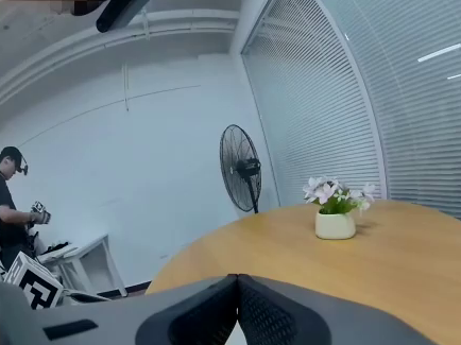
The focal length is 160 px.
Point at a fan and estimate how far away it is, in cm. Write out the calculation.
Location: (240, 166)
Opposite edges: (222, 170), (259, 167)
Apparent span = √((259 - 222)² + (170 - 167)²) = 37 px
Real span ≈ 34.4 cm
Depth = focal length × real span / apparent span = 160 × 34.4 / 37 = 148.8 cm
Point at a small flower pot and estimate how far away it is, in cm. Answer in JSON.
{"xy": [330, 226], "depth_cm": 42.9}
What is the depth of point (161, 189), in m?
1.603
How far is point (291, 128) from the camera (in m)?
1.222
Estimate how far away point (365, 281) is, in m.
0.240
